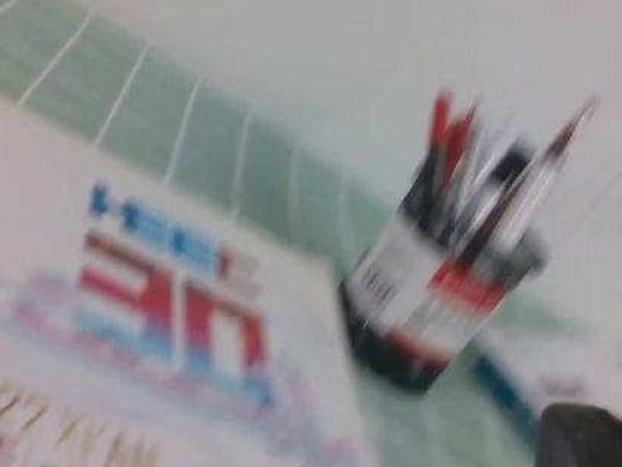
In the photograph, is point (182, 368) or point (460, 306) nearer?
point (182, 368)

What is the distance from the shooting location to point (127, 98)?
0.65 m

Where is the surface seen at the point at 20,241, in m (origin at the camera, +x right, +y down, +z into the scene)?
(-0.125, 0.004, 0.388)

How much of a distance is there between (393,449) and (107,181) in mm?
207

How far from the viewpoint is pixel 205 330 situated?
0.42m

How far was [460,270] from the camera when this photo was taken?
0.51m

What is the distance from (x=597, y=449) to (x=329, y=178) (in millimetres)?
679

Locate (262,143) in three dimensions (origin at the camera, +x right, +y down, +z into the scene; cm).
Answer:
(-3.9, -7.3, 74.3)

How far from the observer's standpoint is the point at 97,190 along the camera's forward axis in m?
0.47

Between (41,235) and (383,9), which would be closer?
(41,235)

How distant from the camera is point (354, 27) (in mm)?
746

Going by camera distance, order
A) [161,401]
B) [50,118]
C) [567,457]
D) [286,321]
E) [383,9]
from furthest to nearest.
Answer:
[383,9] > [50,118] > [286,321] > [161,401] > [567,457]

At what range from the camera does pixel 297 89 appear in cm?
76.9

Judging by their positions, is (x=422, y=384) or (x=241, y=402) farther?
(x=422, y=384)

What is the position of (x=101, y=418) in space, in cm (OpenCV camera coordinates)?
(-7.6, 6.7, 32.8)

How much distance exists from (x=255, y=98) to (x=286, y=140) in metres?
0.05

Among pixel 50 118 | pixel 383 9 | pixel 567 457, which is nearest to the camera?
pixel 567 457

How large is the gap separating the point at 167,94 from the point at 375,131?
0.18 meters

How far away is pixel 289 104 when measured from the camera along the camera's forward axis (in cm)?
77.4

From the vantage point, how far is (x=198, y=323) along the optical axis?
0.42 metres

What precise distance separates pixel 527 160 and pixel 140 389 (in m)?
0.28

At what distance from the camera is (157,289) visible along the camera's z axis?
42.3 centimetres

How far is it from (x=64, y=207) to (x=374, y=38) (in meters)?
0.39
